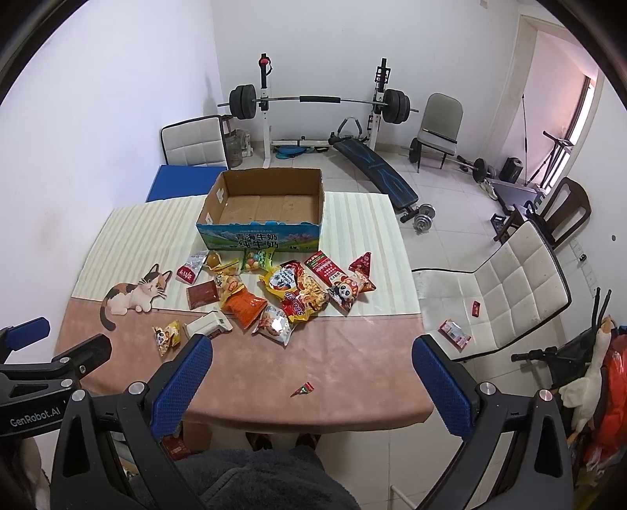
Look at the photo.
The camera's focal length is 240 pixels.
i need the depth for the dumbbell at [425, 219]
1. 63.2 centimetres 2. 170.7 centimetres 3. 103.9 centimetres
2
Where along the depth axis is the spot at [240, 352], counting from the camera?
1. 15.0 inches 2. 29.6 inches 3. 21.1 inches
3
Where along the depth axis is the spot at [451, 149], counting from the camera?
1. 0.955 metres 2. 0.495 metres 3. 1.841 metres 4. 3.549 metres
3
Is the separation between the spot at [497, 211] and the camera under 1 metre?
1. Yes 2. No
2
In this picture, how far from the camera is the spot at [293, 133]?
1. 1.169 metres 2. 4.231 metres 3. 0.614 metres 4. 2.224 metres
4
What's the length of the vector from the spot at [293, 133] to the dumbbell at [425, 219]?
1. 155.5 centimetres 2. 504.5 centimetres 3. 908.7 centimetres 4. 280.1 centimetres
1
